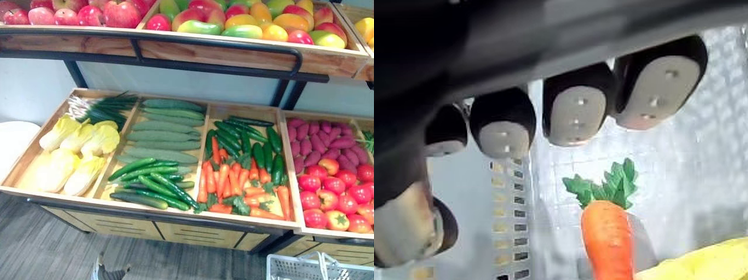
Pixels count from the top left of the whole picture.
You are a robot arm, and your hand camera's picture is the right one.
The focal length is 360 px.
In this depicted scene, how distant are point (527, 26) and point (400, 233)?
0.06 m

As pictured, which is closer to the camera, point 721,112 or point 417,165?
point 417,165

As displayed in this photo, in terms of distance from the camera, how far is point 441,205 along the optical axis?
125 mm

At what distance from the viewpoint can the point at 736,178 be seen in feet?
1.08

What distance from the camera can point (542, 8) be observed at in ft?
0.21

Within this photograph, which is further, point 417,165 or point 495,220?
point 495,220

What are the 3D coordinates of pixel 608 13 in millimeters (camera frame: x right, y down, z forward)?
(8, -21, 65)

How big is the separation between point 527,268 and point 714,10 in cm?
30.5

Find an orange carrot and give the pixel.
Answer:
(610,263)

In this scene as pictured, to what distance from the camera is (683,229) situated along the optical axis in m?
0.33

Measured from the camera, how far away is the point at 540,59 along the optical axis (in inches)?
2.74

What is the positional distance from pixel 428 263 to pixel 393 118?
178 millimetres

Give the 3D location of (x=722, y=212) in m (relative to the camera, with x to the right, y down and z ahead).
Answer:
(0.131, 0.061, 0.326)

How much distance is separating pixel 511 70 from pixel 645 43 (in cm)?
2.5

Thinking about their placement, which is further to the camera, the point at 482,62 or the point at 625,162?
the point at 625,162

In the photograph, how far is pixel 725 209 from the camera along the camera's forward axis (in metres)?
0.33

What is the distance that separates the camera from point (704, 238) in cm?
32.2

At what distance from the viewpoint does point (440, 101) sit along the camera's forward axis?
69 mm
